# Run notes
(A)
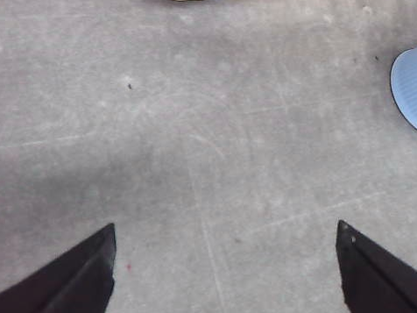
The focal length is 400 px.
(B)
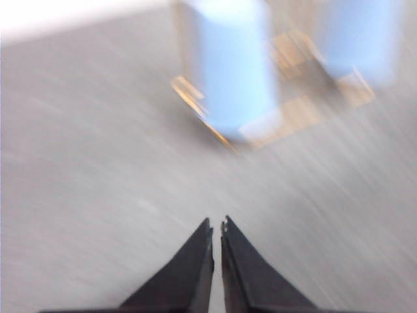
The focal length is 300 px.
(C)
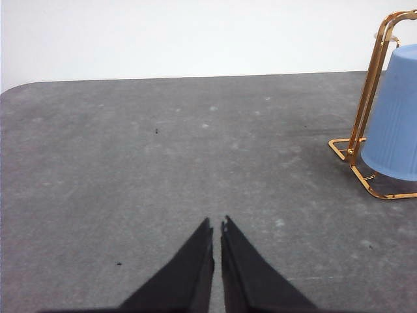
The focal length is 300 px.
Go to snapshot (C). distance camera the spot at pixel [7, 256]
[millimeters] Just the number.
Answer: 261
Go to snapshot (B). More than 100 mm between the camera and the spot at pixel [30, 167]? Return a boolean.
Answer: True
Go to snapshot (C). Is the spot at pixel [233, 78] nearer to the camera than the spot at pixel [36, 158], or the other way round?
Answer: spot at pixel [36, 158]
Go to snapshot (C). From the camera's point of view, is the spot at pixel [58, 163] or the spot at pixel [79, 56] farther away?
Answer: spot at pixel [79, 56]
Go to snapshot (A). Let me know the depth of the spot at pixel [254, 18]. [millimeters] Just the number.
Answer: 310
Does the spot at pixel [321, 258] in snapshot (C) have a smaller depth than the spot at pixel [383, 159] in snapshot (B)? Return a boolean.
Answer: True
